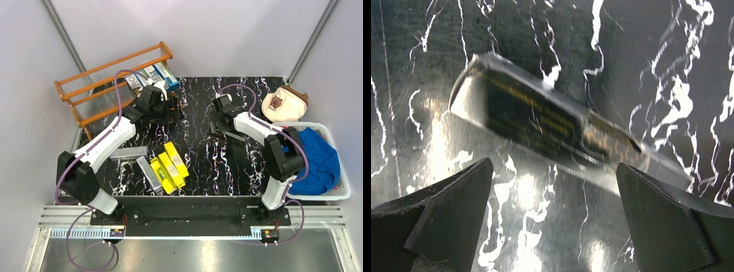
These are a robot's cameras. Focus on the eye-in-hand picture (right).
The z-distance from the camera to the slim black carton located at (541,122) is 147 mm.
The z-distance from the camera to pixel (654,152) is 219 mm.
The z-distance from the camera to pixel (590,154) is 162 mm.
